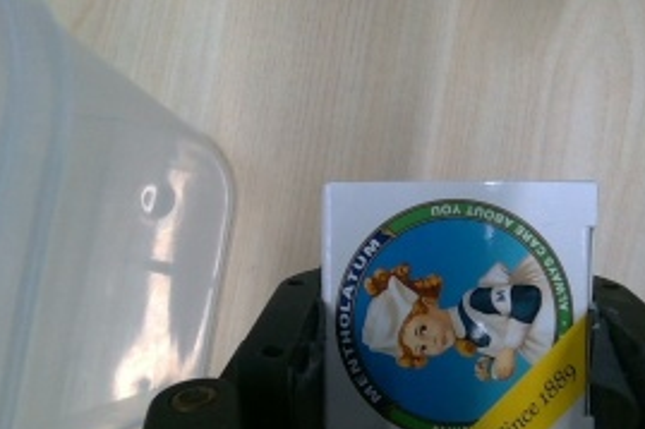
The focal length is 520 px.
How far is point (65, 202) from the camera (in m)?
0.187
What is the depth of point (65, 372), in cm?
18.5
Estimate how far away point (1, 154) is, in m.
0.189
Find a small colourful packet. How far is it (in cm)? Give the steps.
Pixel: (456, 276)
Endpoints: (327, 321), (586, 321)
Span in pixels = 586 - 327 = 259 px
Physical span ≈ 4.4 cm
Distance from the camera = focal length * physical span / span in pixels = 520 * 4.4 / 259 = 8.8 cm
